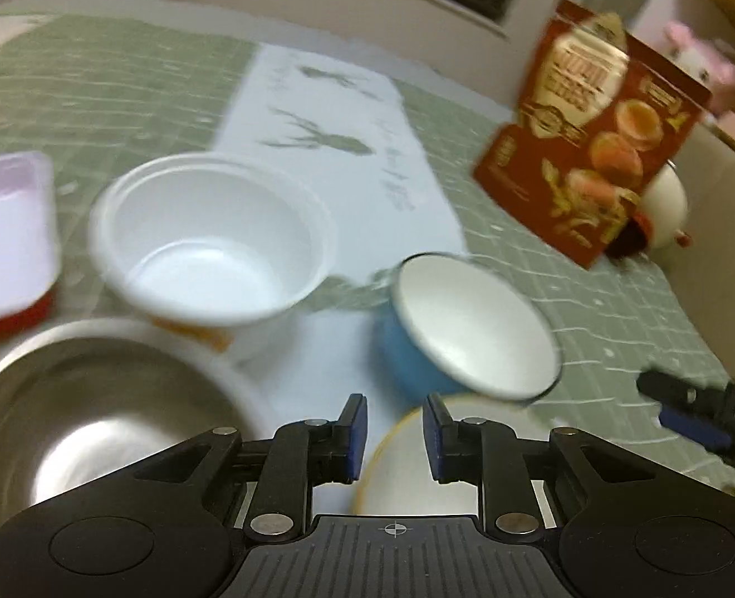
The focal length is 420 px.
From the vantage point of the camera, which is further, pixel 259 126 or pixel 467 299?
pixel 259 126

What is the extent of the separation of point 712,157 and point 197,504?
101.9 centimetres

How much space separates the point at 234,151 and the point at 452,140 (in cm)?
43.5

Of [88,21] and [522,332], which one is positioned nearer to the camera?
[522,332]

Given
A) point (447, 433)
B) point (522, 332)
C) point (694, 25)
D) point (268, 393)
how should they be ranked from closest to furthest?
point (447, 433) < point (268, 393) < point (522, 332) < point (694, 25)

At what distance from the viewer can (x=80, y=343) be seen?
0.174 m

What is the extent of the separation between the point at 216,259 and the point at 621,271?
2.109 feet

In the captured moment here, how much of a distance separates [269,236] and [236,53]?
613 millimetres

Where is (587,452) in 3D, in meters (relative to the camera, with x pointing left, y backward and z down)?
(-0.049, -0.079, 0.034)

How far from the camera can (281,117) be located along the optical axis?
0.533 m

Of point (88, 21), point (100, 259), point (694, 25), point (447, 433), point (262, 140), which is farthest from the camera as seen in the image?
point (694, 25)

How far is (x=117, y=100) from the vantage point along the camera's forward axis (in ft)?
1.400

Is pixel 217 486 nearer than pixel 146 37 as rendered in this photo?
Yes

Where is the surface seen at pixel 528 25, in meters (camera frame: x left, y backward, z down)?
(-0.803, -1.687, -1.413)

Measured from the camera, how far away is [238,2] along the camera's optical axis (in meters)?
1.597

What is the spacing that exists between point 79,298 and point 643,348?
0.631 m

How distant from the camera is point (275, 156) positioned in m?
0.457

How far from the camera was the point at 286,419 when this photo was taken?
0.814ft

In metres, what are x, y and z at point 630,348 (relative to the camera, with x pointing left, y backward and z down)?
(-0.342, -0.464, 0.065)

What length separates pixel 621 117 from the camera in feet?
1.577

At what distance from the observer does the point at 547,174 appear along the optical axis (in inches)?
21.75

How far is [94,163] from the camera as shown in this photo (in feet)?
1.089

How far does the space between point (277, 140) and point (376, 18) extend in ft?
5.653
